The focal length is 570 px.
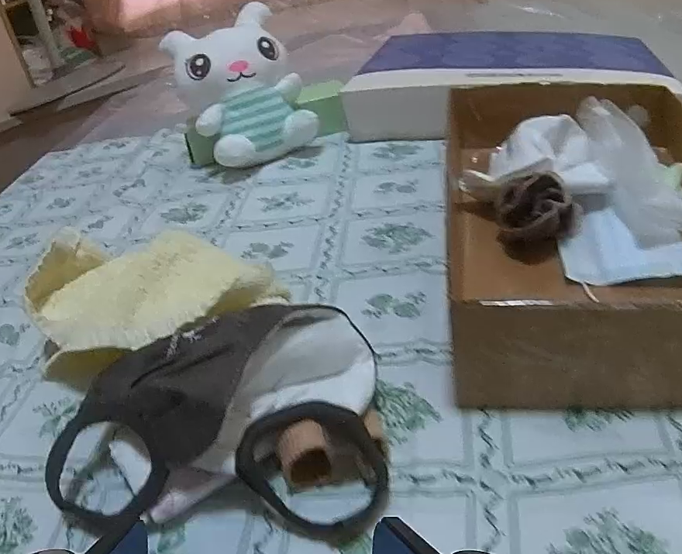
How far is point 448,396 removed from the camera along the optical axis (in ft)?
0.94

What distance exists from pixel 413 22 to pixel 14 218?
83.4 centimetres

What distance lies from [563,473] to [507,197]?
20.6cm

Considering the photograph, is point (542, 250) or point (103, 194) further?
point (103, 194)

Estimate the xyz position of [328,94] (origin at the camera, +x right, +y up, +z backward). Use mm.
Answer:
(-10, 207, -635)

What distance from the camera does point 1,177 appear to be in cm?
159.9

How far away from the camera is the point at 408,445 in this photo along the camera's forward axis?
10.45 inches

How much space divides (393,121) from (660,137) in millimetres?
268

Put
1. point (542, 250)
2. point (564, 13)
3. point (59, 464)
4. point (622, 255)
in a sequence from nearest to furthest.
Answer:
point (59, 464), point (622, 255), point (542, 250), point (564, 13)

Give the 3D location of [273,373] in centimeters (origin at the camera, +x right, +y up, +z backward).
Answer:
(-3.0, -4.3, -25.8)

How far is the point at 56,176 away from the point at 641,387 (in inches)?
28.52

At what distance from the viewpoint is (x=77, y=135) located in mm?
858

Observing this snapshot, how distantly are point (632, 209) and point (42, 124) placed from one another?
161.1 cm

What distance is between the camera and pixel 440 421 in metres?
0.27

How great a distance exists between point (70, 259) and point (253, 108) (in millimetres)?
271

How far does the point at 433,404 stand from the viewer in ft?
0.94

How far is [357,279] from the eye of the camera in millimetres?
388

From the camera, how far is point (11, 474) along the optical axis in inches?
11.06

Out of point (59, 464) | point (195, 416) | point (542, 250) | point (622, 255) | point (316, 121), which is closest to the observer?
point (195, 416)

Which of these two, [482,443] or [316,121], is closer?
[482,443]

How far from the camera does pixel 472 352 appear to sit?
261mm

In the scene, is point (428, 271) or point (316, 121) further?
point (316, 121)

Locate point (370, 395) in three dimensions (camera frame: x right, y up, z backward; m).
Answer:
(0.014, -0.054, -0.263)
